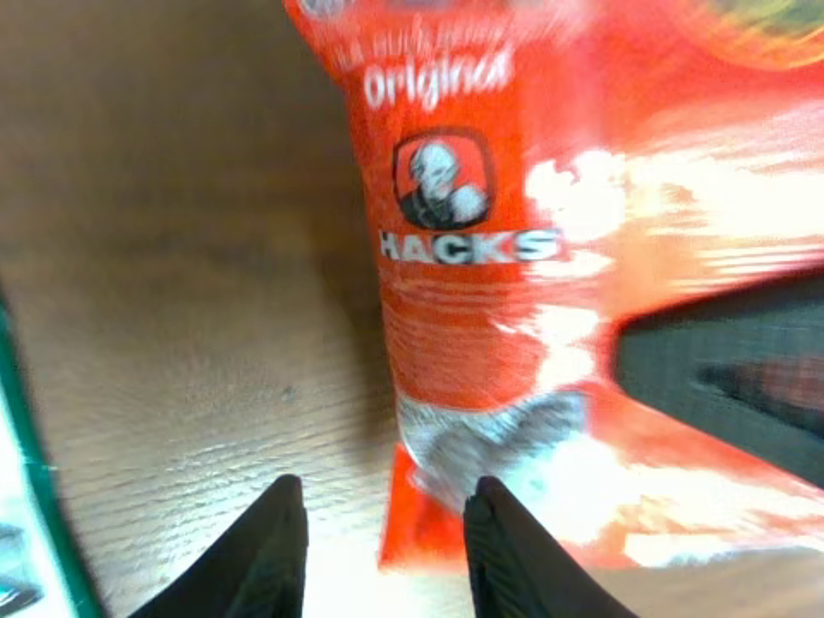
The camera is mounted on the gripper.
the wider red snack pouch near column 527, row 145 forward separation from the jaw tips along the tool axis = 0.026 m
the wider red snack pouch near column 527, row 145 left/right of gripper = right
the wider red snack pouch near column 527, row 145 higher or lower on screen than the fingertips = higher
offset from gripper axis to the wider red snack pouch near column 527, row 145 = 0.026 m to the right / 0.056 m up
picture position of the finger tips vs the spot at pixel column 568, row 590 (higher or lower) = higher
